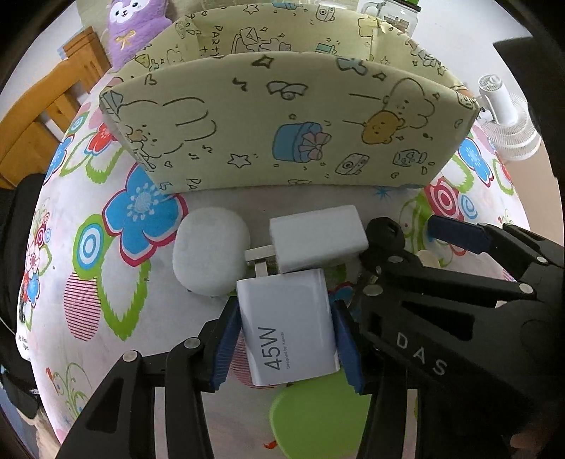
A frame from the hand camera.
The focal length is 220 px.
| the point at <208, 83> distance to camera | 6.2 centimetres |
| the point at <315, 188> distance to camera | 15.1 centimetres |
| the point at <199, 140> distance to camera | 9.3 centimetres |
